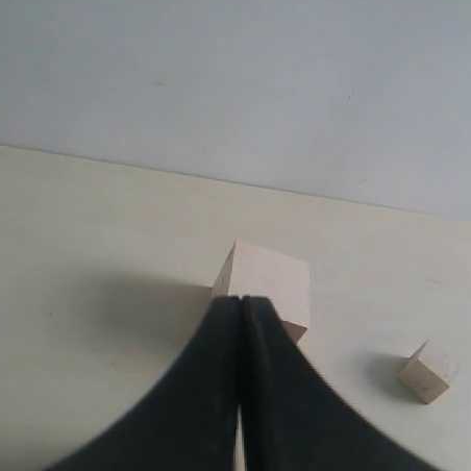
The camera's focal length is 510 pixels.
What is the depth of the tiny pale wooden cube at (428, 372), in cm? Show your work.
Actual size ≈ 5.3 cm
Endpoints: (411, 390), (446, 355)
Size in the image = sqrt((446 - 411)^2 + (390 - 355)^2) = 49 px
Depth = focal length * actual size / size in the image = 510 * 5.3 / 49 = 55.2 cm
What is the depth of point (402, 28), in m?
0.58
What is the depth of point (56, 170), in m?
0.60
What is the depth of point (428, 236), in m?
0.78
